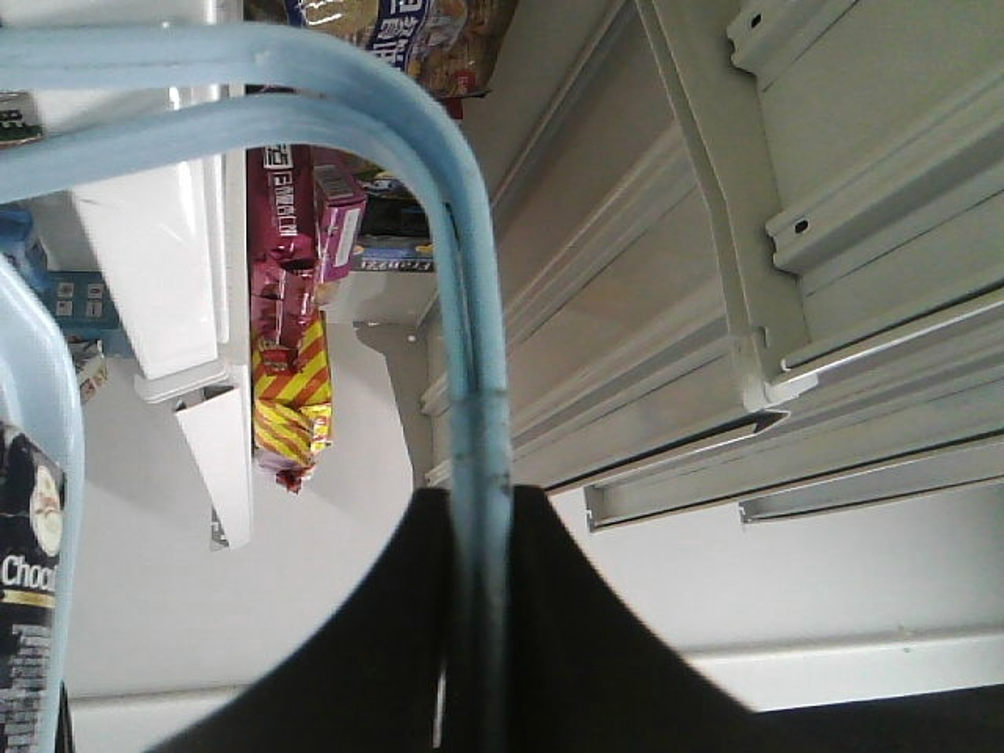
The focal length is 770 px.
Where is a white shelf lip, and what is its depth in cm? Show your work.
Location: (929, 173)
Endpoints: (878, 148), (929, 228)
Span in pixels = sqrt((929 - 878)^2 + (228 - 148)^2) = 95 px
Real span ≈ 4.1 cm
Distance from the camera = focal length * real span / span in pixels = 770 * 4.1 / 95 = 33.2 cm
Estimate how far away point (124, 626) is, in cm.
118.7
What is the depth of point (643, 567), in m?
1.533
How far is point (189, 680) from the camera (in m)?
1.195
